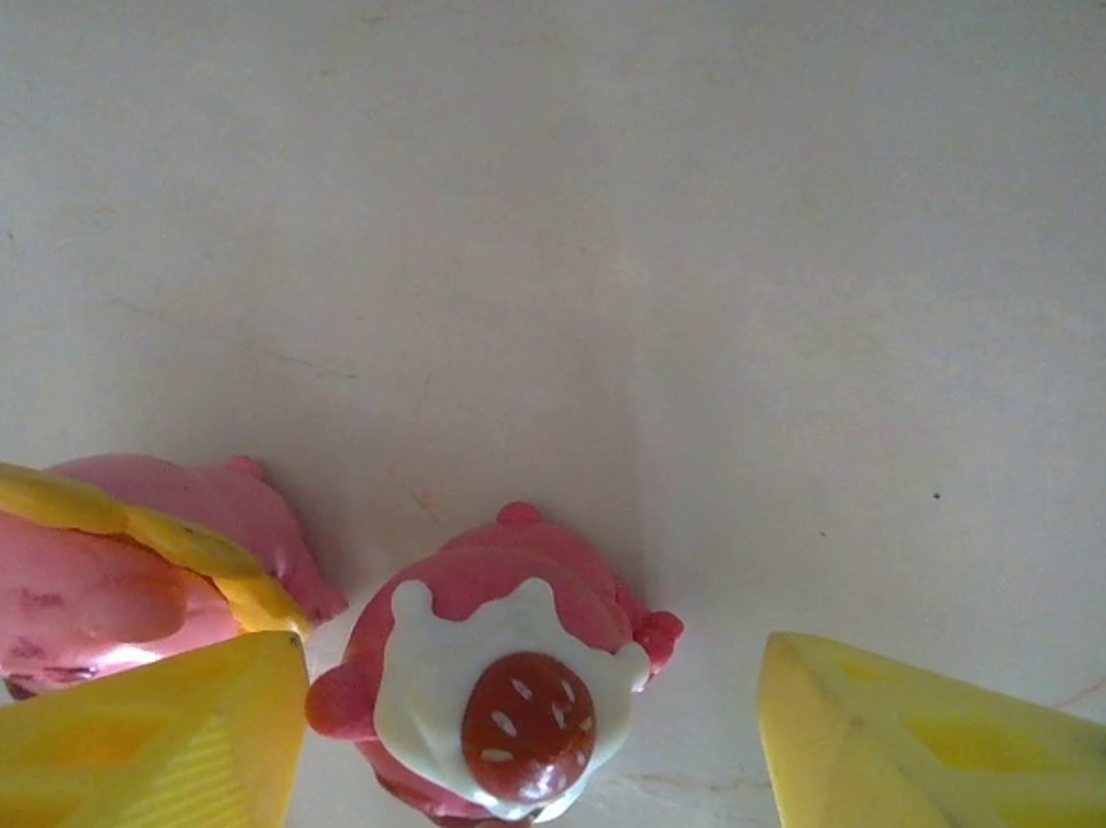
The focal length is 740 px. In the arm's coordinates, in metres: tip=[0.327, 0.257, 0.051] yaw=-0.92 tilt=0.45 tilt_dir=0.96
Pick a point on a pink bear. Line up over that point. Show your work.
Pink bear: pixel (493, 668)
Where the gripper would land: (534, 670)
Gap right in the image ≈ -0.001 m
Gap up in the image ≈ 0.010 m
Image right, in the arm's axes = (cos(yaw), sin(yaw)) = (cos(-0.92), sin(-0.92)) = (0.606, -0.796)
Image up, in the arm's axes = (-sin(yaw), cos(yaw)) = (0.796, 0.606)
Move = gap right * image right + gap up * image up = -0.001 * (0.606, -0.796) + 0.010 * (0.796, 0.606) = (0.007, 0.007) m
New position = tip + move = (0.327, 0.257) + (0.007, 0.007) = (0.334, 0.264) m
Length of the move = sqrt(0.007^2 + 0.007^2) = 0.010 m
Lined up already (within 0.02 m)? 0.010 < 0.02, so yes
